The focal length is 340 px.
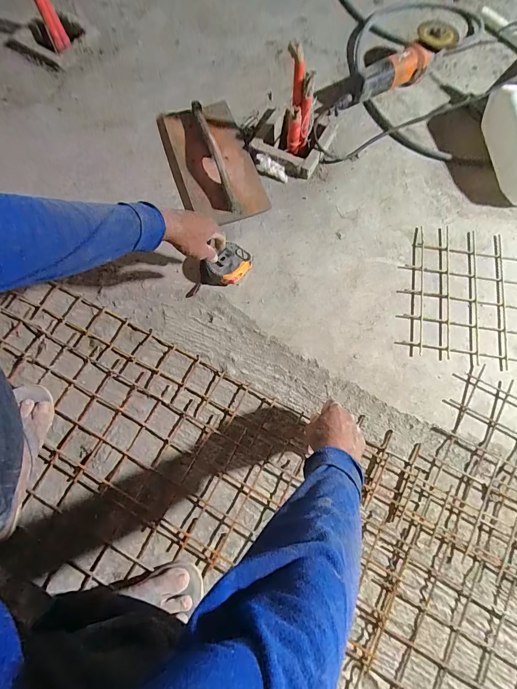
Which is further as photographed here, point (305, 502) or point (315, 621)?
point (305, 502)

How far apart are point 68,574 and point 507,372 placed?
2.783ft

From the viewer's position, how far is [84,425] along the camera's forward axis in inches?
24.17

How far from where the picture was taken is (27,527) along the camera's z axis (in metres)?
0.57

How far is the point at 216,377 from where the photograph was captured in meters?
0.64

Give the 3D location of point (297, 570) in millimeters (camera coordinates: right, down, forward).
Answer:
(32, 183, 274)

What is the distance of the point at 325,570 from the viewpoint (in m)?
0.28

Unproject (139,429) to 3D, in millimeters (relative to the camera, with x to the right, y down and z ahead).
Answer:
(-216, 154, 612)

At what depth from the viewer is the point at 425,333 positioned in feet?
2.14

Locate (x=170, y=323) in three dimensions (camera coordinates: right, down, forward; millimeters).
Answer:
(-175, -41, 670)

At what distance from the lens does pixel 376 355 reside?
64.7 centimetres

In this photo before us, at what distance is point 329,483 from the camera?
37.7 cm

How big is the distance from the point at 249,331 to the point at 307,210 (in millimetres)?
303

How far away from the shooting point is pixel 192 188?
753 mm

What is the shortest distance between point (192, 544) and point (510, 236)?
2.843 feet

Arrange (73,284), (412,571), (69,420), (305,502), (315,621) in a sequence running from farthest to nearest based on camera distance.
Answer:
1. (73,284)
2. (69,420)
3. (412,571)
4. (305,502)
5. (315,621)

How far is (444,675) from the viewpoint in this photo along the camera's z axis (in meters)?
0.52

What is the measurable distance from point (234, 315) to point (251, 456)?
269 mm

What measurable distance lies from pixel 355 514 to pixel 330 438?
0.398 feet

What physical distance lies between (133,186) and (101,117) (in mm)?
247

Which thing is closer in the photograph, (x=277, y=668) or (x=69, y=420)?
(x=277, y=668)

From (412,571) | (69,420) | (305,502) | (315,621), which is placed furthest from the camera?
(69,420)

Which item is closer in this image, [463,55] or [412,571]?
[412,571]
